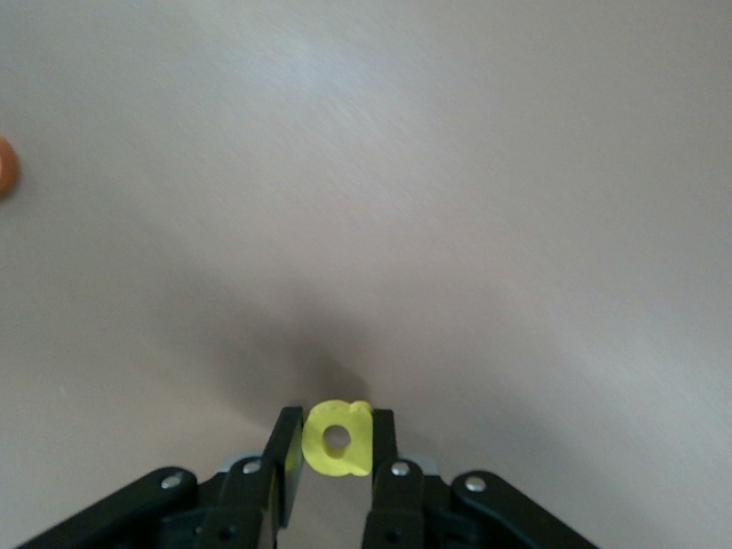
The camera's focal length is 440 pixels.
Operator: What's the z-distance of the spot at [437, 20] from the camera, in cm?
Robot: Looks like 15.4 cm.
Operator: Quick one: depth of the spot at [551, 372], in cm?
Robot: Close to 16.7 cm.
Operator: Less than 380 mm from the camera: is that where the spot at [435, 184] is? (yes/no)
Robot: yes
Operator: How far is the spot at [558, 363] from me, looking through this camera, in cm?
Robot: Around 16.6 cm.
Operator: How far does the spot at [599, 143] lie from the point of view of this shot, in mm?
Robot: Roughly 157 mm.
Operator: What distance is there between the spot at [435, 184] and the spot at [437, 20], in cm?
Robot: Somewhere around 5.7 cm.
